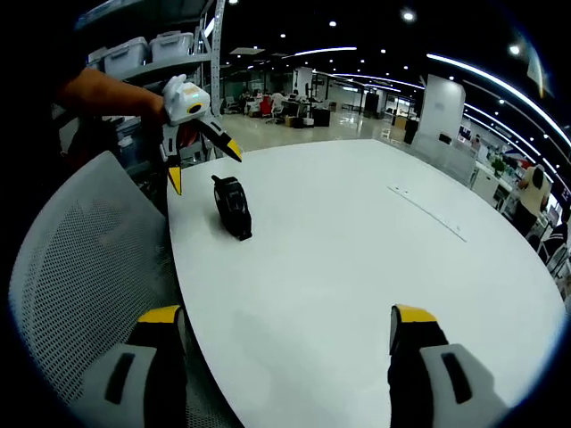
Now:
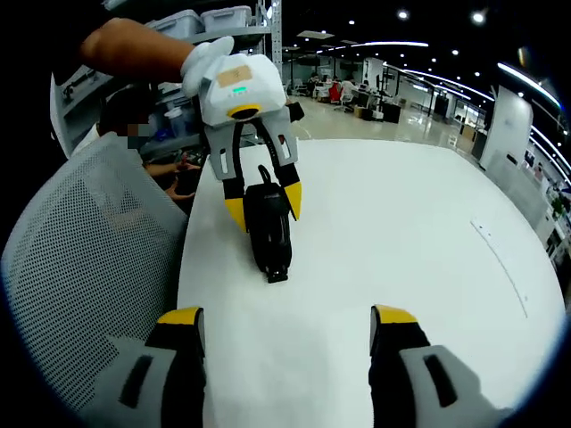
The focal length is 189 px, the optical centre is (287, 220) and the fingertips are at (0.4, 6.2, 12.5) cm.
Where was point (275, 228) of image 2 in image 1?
[238, 200]
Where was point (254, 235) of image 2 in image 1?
[222, 210]
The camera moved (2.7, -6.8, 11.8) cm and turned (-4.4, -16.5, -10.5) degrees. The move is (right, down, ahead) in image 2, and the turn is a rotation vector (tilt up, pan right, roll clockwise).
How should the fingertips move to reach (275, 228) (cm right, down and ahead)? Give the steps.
In image 1: (238, 200)
Lens distortion: small
With the camera's turn undone = (238, 200) rotated by (4.4, 16.5, 10.5) degrees = (299, 182)
Shift in y = 182 - 228 = -46 px
Pixels from centre = 182 - 220 = -38 px
Depth = (focal length * move down - pixels from centre * move ahead) / shift = (189 * (-6.8) - (-38) * 11.8) / (-46) = (-1285.2 - (-448.4)) / (-46) = -836.8 / (-46) = 18.2 cm
Right of the camera = (x - centre x) * depth / focal length = (275 - 287) * 18.2 / 189 = -1.2 cm
Down from the camera = (y - centre y) * depth / focal length = (228 - 220) * 18.2 / 189 = 0.8 cm
Offset = (right, down, depth) - fingertips = (-1.2, 0.8, 18.2) - (0.4, 6.2, 12.5) = (-1.6, -5.4, 5.7) cm
Between the fingers? no
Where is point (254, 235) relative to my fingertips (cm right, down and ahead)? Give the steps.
In image 1: (222, 210)
Lens distortion: small
With the camera's turn undone = (222, 210) rotated by (4.4, 16.5, 10.5) degrees = (282, 190)
Shift in y = 190 - 235 = -45 px
Pixels from centre = 190 - 220 = -30 px
Depth = (focal length * move down - pixels from centre * move ahead) / shift = (189 * (-6.8) - (-30) * 11.8) / (-45) = (-1285.2 - (-354)) / (-45) = -931.2 / (-45) = 20.7 cm
Right of the camera = (x - centre x) * depth / focal length = (254 - 287) * 20.7 / 189 = -3.6 cm
Down from the camera = (y - centre y) * depth / focal length = (235 - 220) * 20.7 / 189 = 1.6 cm
Offset = (right, down, depth) - fingertips = (-3.6, 1.6, 20.7) - (0.4, 6.2, 12.5) = (-4.0, -4.6, 8.2) cm
Between the fingers? no
